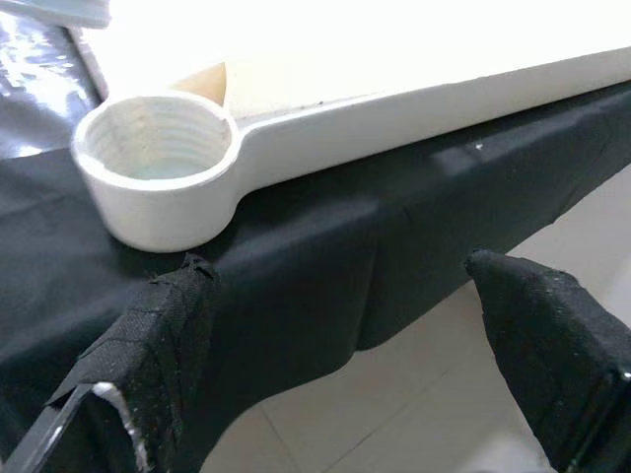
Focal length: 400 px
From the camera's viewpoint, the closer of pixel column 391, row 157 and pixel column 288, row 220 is pixel column 288, row 220.
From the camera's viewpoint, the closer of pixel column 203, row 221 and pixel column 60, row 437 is pixel column 60, row 437.
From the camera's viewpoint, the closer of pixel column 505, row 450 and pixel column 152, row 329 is pixel column 152, row 329.
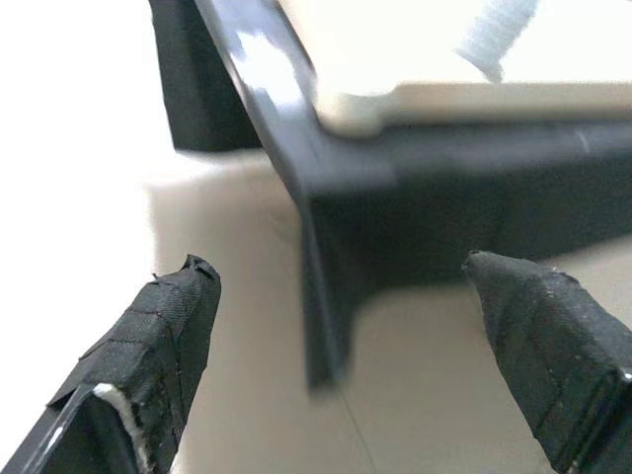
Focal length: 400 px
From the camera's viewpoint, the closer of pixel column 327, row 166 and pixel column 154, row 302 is pixel column 154, row 302.
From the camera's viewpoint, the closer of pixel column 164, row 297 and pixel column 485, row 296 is pixel column 164, row 297.
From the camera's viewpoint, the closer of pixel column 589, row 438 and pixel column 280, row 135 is pixel column 589, row 438.
